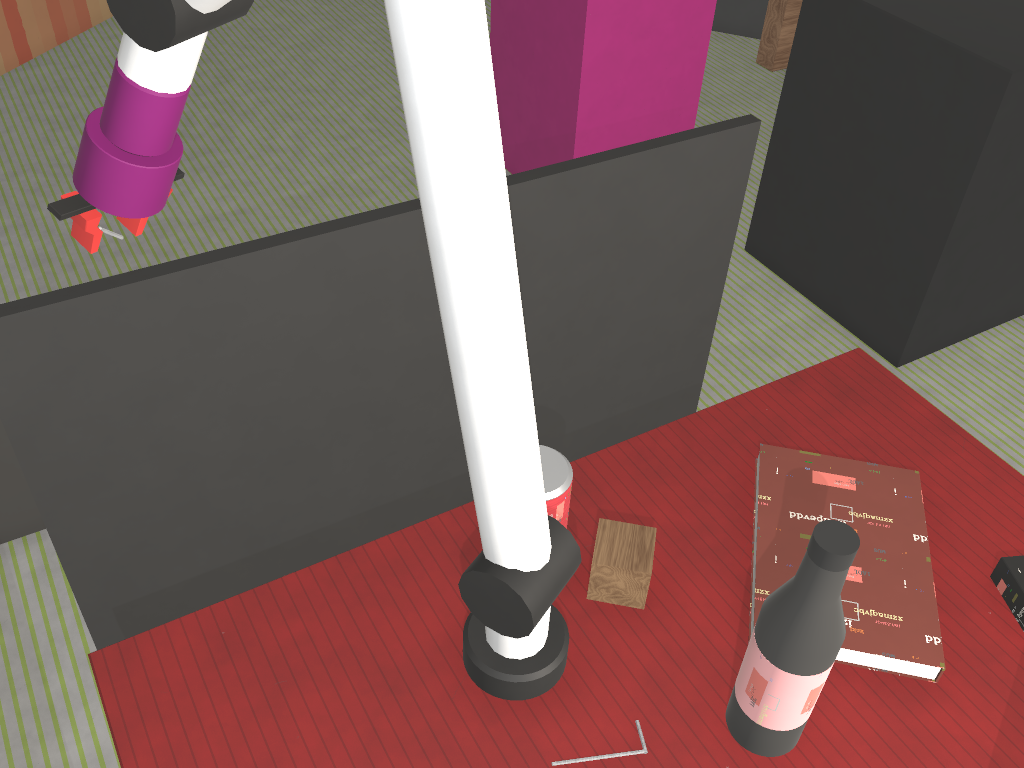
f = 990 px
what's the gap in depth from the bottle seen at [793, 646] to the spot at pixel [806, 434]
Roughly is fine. approx. 369 millimeters
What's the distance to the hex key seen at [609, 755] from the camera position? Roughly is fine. approx. 767 millimeters
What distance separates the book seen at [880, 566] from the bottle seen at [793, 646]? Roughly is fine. approx. 252 millimeters
